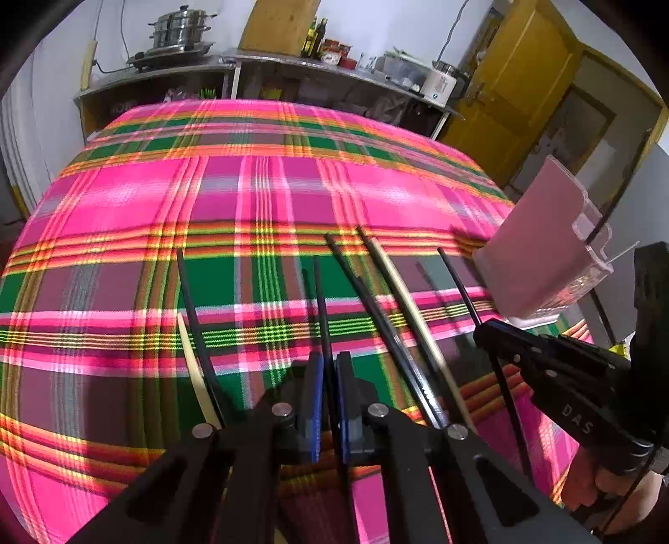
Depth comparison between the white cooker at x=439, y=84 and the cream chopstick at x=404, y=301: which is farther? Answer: the white cooker
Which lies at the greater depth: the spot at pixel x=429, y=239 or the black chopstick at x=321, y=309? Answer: the spot at pixel x=429, y=239
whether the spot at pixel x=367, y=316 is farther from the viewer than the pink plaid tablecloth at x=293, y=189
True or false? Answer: false
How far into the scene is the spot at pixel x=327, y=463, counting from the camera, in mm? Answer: 109 mm
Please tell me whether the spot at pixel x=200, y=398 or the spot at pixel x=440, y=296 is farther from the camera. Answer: the spot at pixel x=440, y=296
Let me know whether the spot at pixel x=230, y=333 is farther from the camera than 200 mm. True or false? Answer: false
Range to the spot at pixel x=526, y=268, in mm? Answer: 183 mm
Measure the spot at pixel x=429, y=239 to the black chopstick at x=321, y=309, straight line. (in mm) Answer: 139 mm
